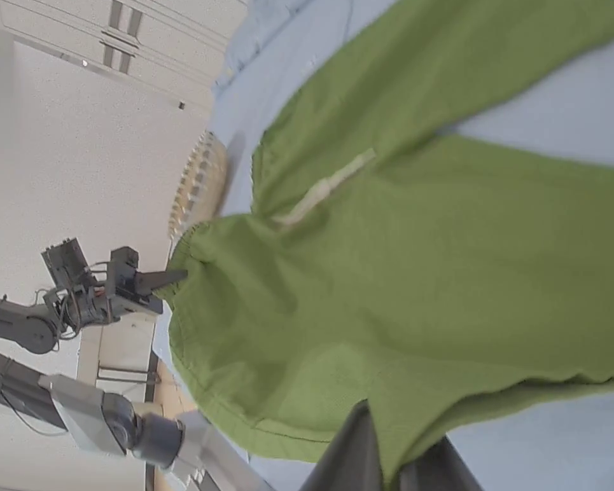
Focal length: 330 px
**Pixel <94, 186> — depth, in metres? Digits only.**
2.476

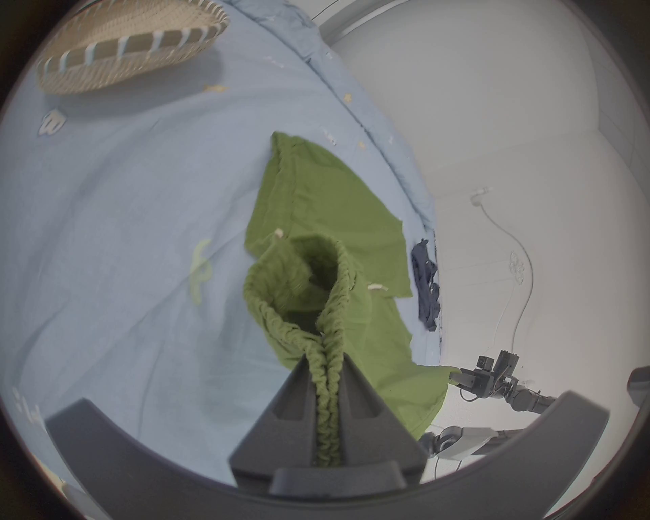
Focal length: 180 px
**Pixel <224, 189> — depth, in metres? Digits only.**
0.156

